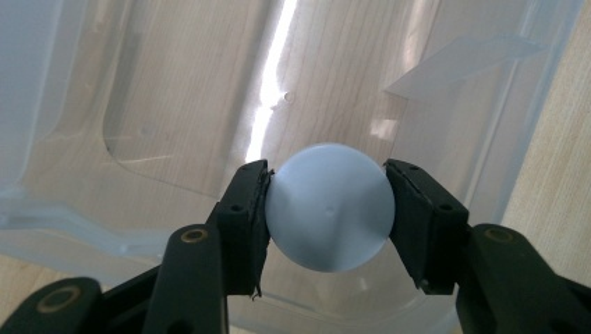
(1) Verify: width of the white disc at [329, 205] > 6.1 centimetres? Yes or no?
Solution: No.
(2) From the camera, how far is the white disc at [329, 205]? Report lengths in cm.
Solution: Looks like 8.4 centimetres.
